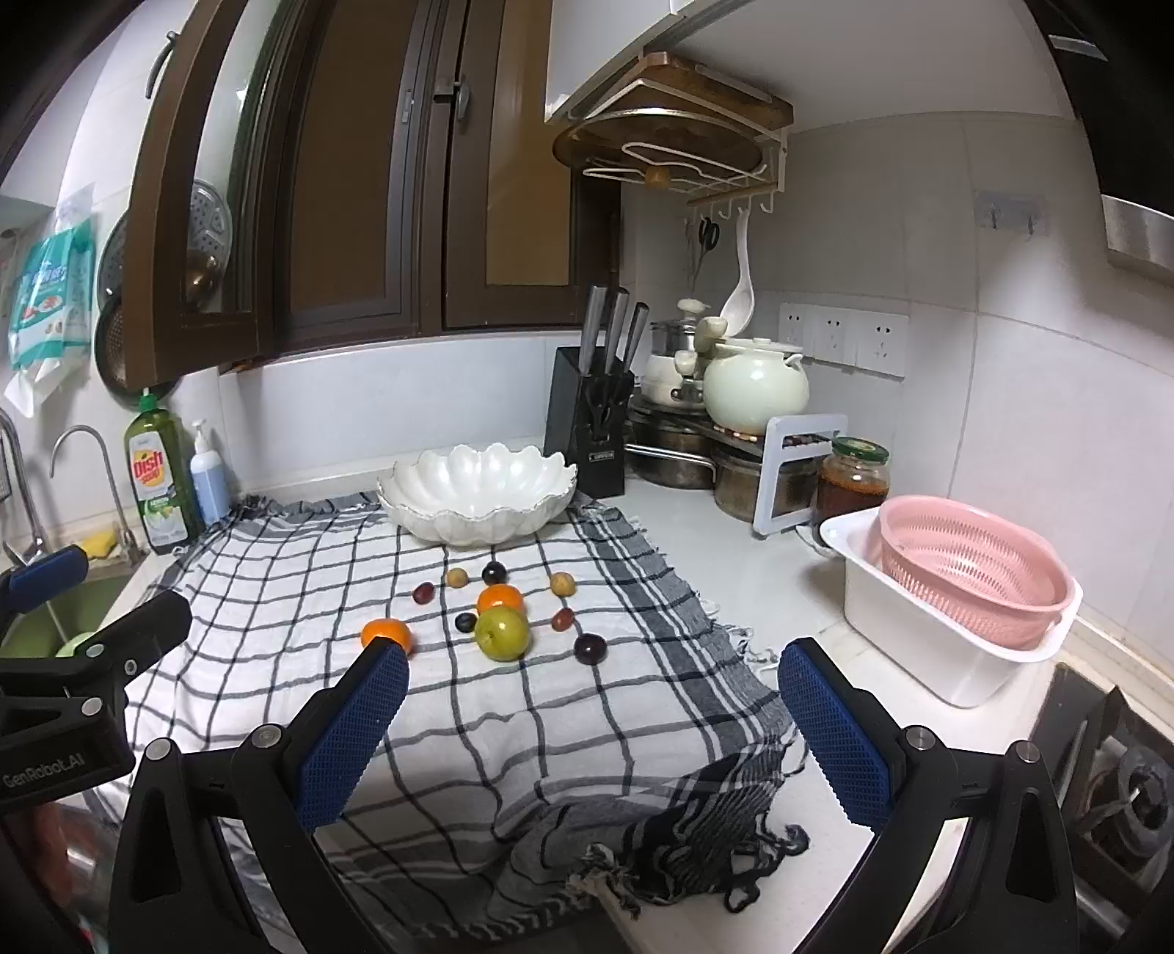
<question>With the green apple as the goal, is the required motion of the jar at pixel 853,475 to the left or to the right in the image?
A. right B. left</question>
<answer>B.</answer>
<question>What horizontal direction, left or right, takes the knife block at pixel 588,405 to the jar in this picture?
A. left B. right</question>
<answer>B.</answer>
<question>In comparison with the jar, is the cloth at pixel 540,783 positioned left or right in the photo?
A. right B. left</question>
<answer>B.</answer>
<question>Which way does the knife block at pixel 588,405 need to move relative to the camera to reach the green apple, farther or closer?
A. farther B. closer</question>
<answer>B.</answer>
